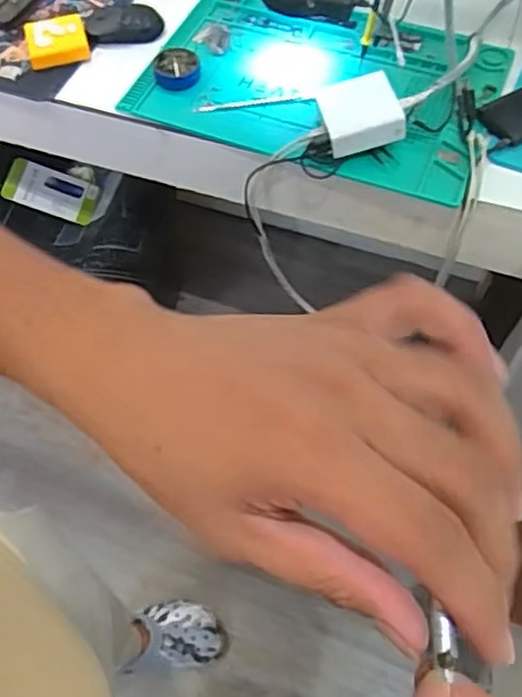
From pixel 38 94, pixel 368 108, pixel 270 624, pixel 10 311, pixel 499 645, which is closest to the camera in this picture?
pixel 499 645

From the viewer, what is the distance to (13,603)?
0.955ft

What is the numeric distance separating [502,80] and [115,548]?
108.2 centimetres

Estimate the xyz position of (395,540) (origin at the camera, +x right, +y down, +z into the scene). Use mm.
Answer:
(37, 54, 182)

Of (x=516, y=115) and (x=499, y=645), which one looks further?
(x=516, y=115)

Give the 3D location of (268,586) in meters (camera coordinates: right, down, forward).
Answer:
(0.013, 0.461, 1.266)

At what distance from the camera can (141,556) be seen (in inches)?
51.23

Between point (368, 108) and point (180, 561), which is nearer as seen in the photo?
point (368, 108)

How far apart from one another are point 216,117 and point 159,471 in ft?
2.19

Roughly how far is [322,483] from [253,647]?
115.8 cm

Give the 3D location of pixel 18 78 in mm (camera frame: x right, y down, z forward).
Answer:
(-318, -353, 809)

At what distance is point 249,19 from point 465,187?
0.40m

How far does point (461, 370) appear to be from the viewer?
7.85 inches

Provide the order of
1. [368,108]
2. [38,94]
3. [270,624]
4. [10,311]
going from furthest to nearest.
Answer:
[270,624] > [38,94] > [368,108] > [10,311]

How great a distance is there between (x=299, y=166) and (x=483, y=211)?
0.707ft

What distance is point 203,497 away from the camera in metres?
0.20

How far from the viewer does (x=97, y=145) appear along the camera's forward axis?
0.87 meters

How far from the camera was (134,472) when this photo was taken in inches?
8.44

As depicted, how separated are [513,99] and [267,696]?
105.2 cm

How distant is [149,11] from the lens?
2.778 feet

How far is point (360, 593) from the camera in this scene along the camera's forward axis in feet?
0.66

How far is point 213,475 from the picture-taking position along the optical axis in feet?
0.63

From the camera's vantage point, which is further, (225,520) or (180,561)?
(180,561)
